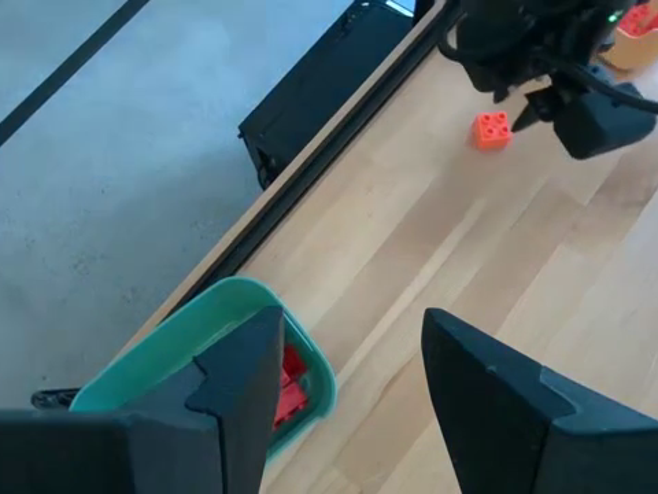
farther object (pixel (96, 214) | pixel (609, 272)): Pixel (96, 214)
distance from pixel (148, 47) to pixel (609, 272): 1.687 meters
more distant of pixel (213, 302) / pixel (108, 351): Pixel (108, 351)
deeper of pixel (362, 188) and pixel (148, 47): Pixel (148, 47)
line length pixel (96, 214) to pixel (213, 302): 1.206 meters
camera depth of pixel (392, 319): 0.453 meters
